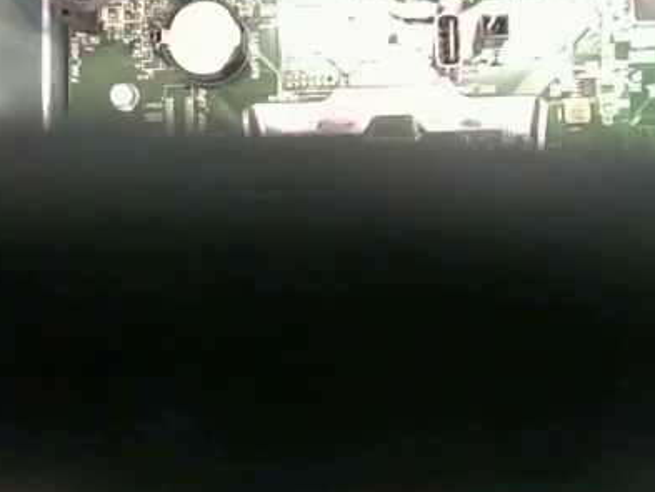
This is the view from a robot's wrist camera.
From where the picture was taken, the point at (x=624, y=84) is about 17.1 centimeters away.
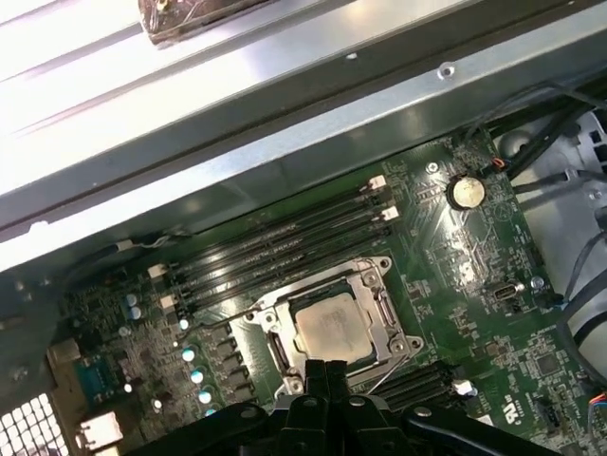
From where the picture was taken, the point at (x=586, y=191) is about 25.5 centimeters away.
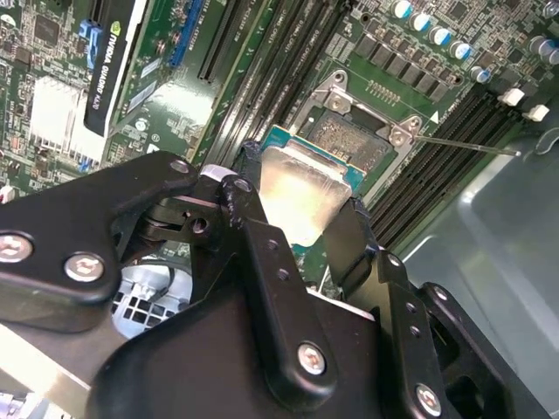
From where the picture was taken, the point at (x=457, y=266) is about 22.3 centimeters away.
